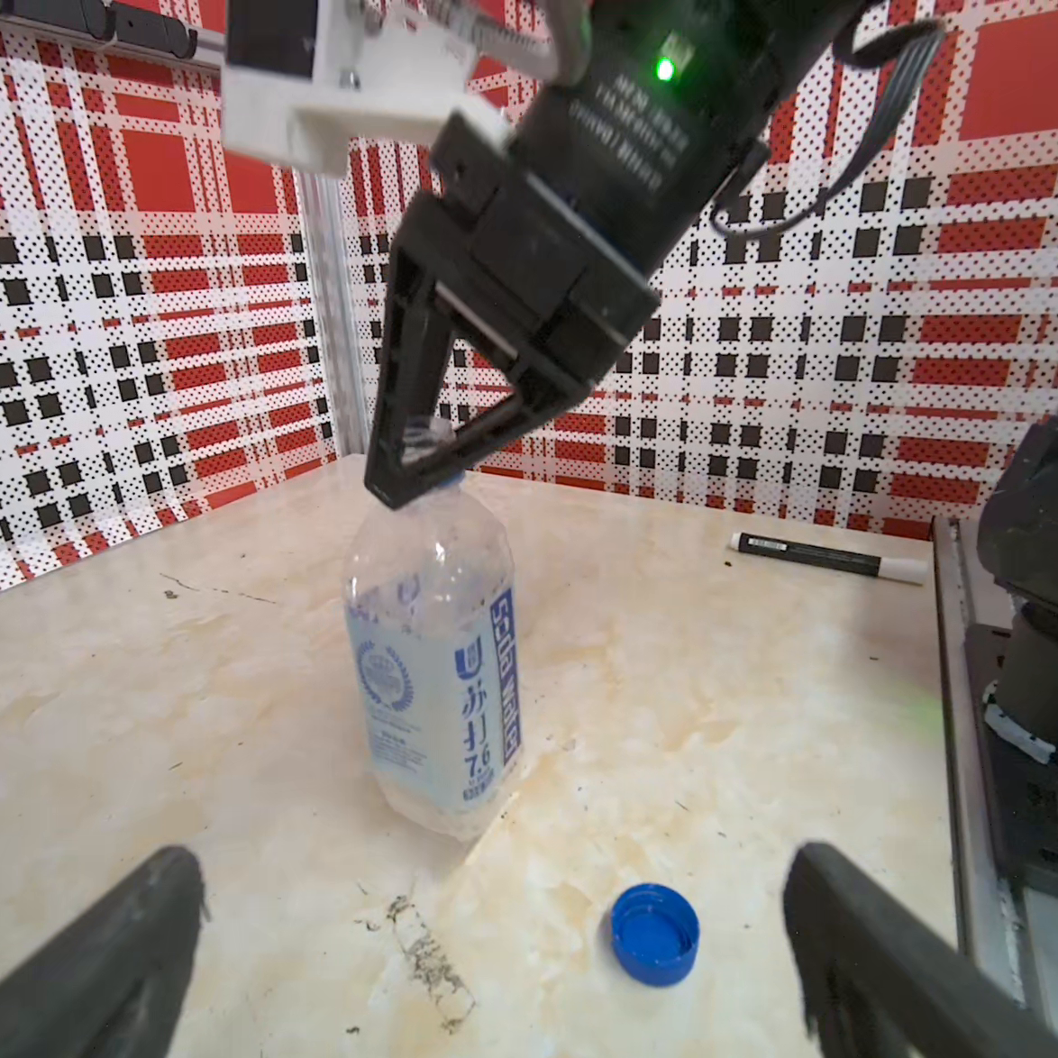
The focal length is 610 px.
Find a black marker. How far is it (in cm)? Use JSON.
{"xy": [828, 555], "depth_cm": 49.9}
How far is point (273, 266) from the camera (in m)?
0.779
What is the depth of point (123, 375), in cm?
65.9
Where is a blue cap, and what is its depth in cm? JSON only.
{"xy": [652, 933], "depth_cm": 24.0}
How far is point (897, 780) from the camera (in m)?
0.302
